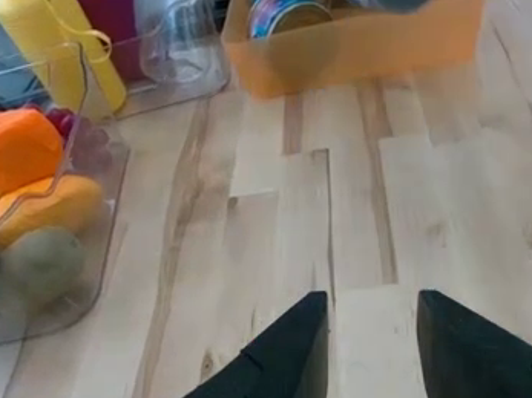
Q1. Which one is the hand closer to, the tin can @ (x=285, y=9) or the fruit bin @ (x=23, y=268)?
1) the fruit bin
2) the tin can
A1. 1

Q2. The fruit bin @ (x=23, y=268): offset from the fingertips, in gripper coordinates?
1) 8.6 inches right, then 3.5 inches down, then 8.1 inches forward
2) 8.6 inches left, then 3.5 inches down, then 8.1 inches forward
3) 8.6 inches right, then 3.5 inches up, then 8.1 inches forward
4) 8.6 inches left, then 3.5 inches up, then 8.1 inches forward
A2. 2

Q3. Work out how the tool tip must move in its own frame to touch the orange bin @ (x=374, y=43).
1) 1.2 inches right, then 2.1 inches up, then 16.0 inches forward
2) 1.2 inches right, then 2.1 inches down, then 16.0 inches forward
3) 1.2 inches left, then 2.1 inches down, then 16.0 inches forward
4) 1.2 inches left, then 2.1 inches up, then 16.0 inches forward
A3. 1

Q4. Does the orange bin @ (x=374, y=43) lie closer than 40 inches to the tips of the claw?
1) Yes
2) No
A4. 1

